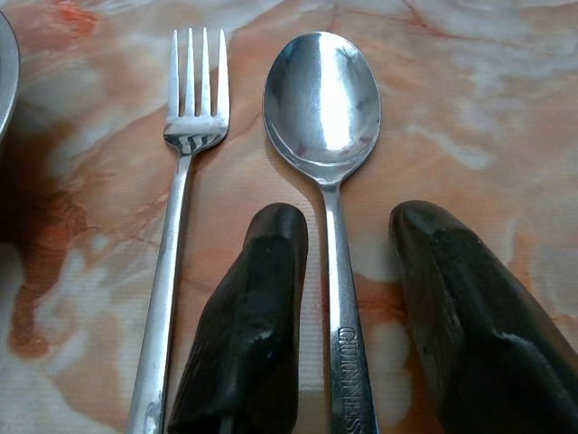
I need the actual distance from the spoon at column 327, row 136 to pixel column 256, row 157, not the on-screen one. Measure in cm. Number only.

2.6

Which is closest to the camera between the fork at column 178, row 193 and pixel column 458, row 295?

pixel column 458, row 295

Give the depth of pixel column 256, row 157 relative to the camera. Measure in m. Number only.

0.125

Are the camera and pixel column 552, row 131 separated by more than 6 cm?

Yes

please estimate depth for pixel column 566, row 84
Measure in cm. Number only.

15.1

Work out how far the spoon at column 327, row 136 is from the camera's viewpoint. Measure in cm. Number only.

12.9

